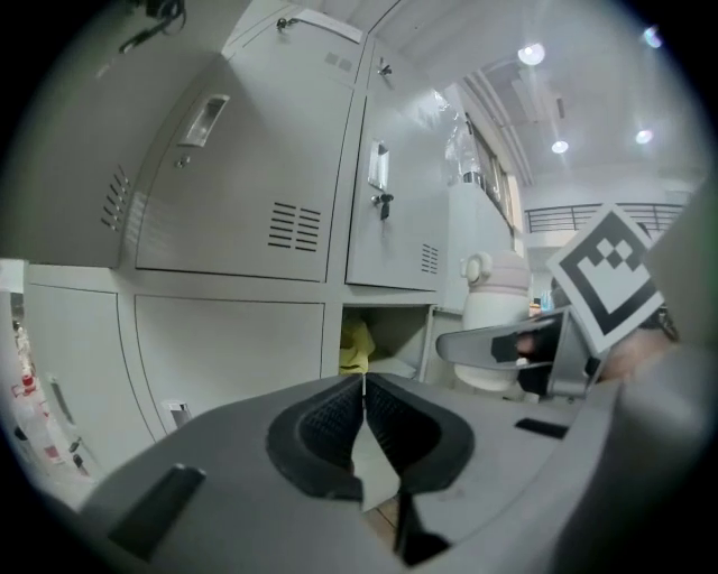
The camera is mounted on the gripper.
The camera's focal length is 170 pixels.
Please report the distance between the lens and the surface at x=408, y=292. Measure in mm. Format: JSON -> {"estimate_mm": 342}
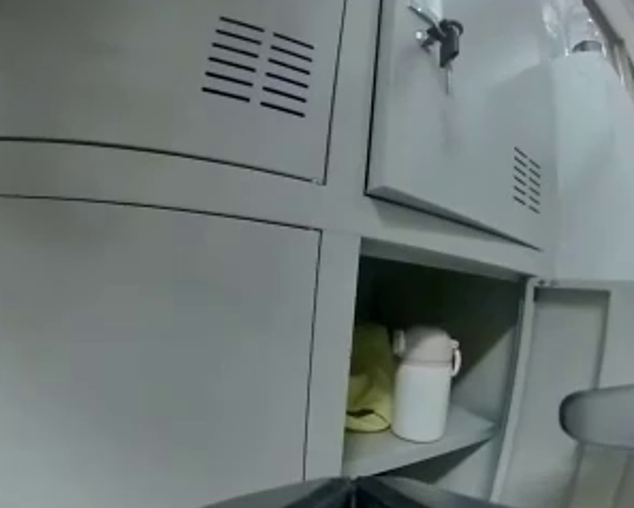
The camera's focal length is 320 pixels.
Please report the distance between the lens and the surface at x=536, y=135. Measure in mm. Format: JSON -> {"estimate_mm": 334}
